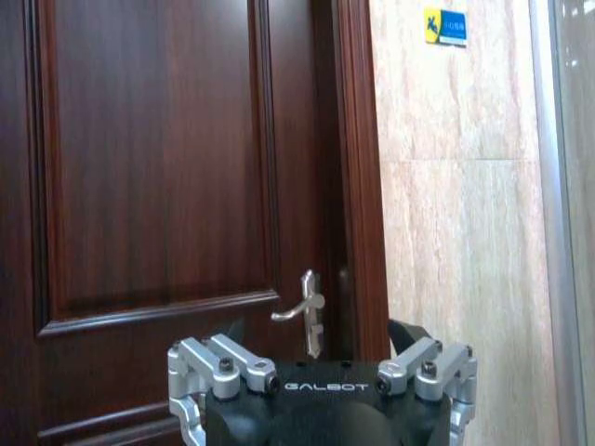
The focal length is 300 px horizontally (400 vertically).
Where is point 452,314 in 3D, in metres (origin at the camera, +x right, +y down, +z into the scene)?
(0.332, 0.154, 0.683)

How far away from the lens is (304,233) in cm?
68.9

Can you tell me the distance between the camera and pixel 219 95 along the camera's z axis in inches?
25.54

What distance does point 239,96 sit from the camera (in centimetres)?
66.1

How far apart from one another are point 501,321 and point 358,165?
46.4 centimetres

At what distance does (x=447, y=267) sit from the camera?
68.6 centimetres

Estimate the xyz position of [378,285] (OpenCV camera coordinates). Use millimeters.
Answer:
(147, 92, 604)

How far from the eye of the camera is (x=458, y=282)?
2.274 feet

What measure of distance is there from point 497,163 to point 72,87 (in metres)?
0.94

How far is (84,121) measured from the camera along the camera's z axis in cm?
56.8

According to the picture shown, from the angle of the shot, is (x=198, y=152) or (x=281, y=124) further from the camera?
(x=281, y=124)

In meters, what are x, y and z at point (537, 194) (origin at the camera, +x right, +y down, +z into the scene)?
(0.605, -0.057, 0.788)

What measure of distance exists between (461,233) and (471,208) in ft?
0.18

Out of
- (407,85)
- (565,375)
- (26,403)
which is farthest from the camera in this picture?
(565,375)

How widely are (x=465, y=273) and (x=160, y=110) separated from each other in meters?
0.72

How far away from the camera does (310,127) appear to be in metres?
0.70

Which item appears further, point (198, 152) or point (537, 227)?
point (537, 227)

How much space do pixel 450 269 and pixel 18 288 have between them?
0.85 meters

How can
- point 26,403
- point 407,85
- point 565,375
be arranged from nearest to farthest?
point 26,403 → point 407,85 → point 565,375

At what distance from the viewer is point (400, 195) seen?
0.66m

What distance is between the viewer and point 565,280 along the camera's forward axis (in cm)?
75.7

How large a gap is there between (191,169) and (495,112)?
0.73m

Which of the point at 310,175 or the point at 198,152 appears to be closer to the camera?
the point at 198,152
